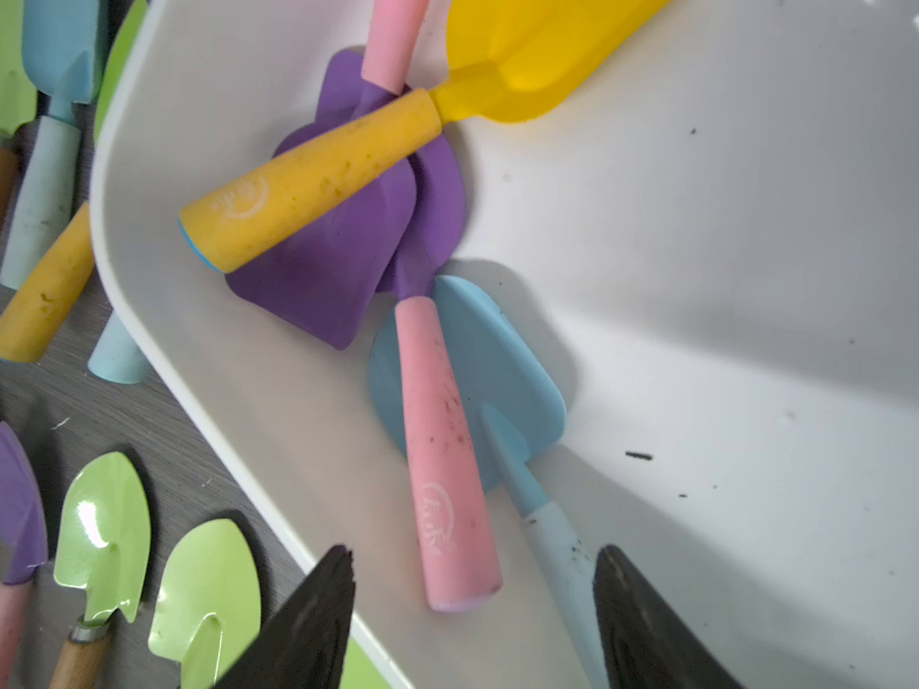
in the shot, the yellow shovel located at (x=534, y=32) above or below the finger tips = above
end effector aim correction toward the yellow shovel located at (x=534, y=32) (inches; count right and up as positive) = (+0.7, +4.5)
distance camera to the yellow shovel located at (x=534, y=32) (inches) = 5.6
